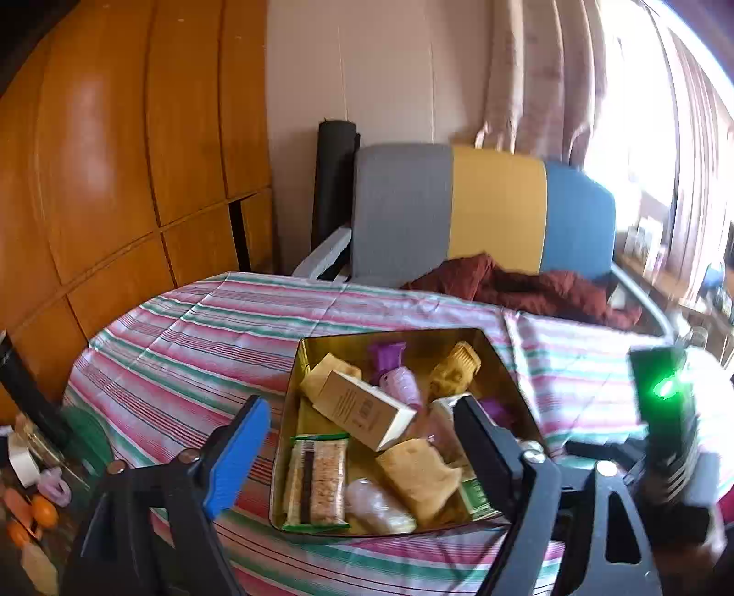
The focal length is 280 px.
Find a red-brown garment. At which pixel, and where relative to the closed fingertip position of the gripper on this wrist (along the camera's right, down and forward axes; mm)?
[527, 284], offset (439, -130, 512)

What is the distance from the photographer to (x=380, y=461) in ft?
0.898

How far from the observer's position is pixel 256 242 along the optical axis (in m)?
1.224

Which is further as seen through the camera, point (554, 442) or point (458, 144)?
point (458, 144)

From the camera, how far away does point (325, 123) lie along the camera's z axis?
1.014 meters

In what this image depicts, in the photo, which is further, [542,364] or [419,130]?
[419,130]

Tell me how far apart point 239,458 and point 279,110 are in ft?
5.093

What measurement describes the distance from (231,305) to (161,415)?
32.5cm

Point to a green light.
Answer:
(665, 389)

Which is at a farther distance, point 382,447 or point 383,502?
point 382,447

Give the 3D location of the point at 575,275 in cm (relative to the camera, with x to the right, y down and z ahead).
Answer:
(61.8, -13.0, 62.9)

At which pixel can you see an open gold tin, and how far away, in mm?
(298, 368), 376 mm

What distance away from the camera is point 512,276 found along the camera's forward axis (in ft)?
2.183

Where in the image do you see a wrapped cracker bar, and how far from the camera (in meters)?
(317, 482), 0.248 meters

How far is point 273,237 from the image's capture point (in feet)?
4.602

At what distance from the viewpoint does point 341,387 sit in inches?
12.76

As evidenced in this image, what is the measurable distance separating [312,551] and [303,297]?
1.653ft

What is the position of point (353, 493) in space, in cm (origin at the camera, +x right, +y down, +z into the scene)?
(-0.6, 16.7, 23.7)

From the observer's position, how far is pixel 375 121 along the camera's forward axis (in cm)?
107.0

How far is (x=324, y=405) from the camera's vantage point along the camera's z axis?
33.1 centimetres

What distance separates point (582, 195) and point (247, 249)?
1.470 metres
